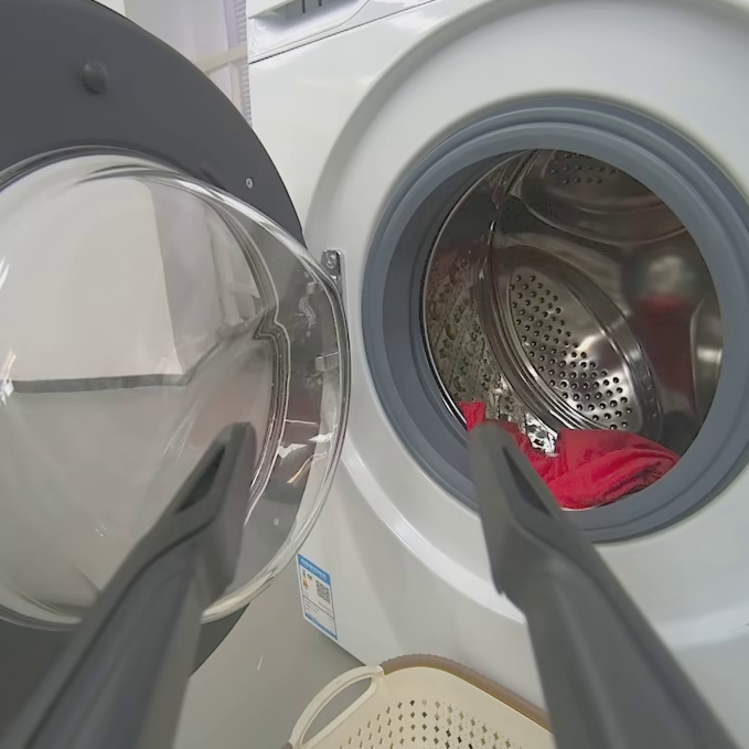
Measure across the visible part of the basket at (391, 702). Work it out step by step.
Actual span: about 19.2 cm
Endpoints: (311, 702), (525, 702)
Span in pixels = 525 - 311 = 214 px
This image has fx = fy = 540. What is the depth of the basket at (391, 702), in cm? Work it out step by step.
Depth = focal length * actual span / span in pixels = 540 * 19.2 / 214 = 48.4 cm
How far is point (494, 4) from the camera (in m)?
0.344
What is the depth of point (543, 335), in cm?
78.8
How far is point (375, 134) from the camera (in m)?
0.452
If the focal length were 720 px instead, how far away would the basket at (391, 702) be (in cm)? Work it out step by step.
Depth = focal length * actual span / span in pixels = 720 * 19.2 / 214 = 64.6 cm
